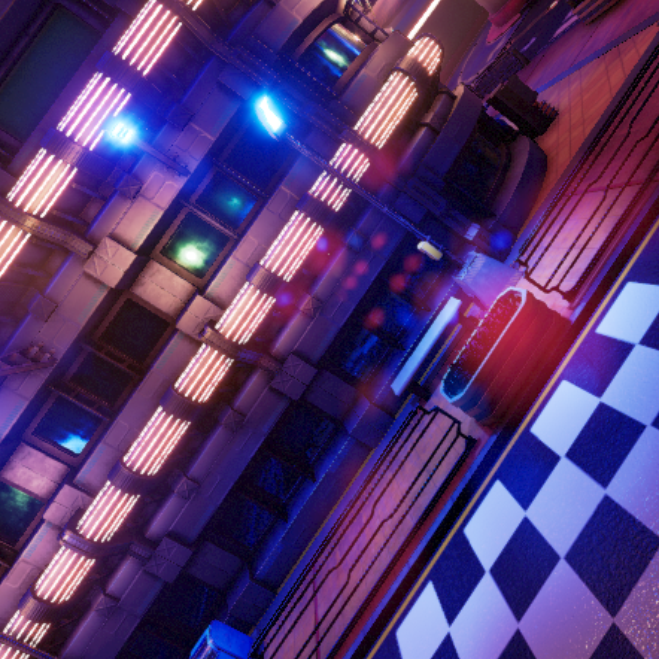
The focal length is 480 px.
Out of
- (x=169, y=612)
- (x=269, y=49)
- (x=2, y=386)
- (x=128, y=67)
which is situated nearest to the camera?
(x=128, y=67)

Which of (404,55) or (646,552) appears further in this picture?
(404,55)

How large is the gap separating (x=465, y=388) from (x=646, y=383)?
258 centimetres

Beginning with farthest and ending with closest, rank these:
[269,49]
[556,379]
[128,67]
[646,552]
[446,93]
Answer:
[446,93]
[269,49]
[128,67]
[556,379]
[646,552]

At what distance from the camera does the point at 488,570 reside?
21.6ft

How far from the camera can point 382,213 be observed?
10.9m

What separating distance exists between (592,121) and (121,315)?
40.7 feet

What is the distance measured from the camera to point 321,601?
10065 millimetres

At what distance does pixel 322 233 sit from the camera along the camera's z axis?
412 inches

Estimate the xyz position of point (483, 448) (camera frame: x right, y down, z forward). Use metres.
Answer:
(2.53, 1.88, 7.79)

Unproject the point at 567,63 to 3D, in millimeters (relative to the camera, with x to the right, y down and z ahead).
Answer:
(8694, -9736, 15632)

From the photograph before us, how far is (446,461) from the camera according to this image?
339 inches

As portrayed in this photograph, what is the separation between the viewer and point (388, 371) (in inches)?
467

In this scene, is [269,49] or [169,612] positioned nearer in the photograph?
[269,49]

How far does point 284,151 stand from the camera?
11217mm

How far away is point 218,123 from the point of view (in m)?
10.4

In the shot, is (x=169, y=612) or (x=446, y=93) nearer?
(x=446, y=93)

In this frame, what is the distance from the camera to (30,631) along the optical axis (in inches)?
445

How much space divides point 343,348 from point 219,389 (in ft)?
10.3

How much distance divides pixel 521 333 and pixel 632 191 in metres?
3.39

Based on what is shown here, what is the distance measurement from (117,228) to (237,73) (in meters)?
4.27

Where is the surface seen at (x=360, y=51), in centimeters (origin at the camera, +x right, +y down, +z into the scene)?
(80, -726, 1162)

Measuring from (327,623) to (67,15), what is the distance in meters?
13.5
